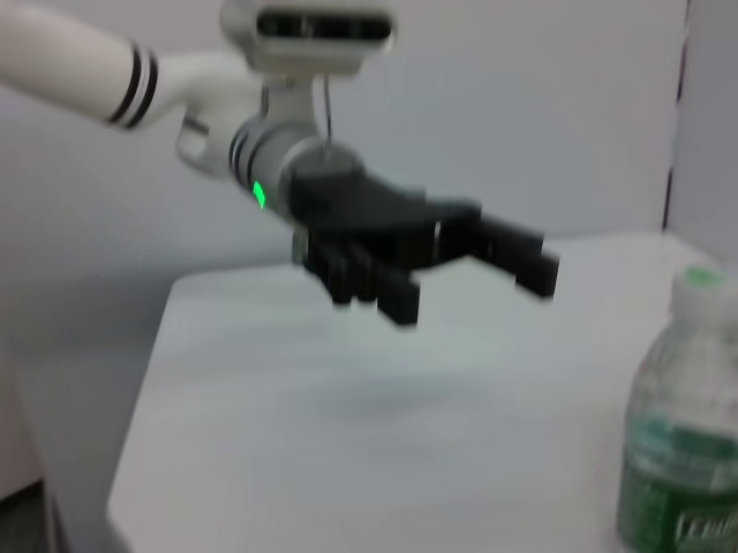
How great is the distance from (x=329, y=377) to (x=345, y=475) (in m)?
0.127

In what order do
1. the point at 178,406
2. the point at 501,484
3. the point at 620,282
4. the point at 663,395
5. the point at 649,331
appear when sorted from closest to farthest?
the point at 663,395 → the point at 501,484 → the point at 178,406 → the point at 649,331 → the point at 620,282

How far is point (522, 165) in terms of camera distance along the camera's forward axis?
2.717 feet

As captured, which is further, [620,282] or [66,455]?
[66,455]

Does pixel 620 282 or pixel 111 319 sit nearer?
pixel 620 282

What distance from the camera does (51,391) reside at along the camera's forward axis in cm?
86.8

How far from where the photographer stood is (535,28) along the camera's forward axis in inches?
30.07

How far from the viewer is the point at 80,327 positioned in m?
0.838

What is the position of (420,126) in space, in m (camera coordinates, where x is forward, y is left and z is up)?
(0.796, -0.049, 0.174)

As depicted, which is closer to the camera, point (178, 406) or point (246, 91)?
point (246, 91)

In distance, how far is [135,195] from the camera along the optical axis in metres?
0.782

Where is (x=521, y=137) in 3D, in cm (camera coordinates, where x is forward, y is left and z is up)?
(81.4, -16.8, 16.4)

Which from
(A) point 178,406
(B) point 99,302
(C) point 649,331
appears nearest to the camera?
(A) point 178,406

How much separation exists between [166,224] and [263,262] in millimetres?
117

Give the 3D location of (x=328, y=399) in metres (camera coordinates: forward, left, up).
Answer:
(0.554, 0.039, -0.096)

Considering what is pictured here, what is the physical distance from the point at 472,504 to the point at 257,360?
25.3 cm

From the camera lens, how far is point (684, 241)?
84.0 centimetres

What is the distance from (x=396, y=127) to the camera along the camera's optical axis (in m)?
0.794

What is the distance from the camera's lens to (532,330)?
64.5cm

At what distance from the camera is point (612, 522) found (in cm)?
41.8

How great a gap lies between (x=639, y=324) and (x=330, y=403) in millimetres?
301

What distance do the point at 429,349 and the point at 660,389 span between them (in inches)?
12.31

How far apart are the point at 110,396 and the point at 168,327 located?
10.14 inches
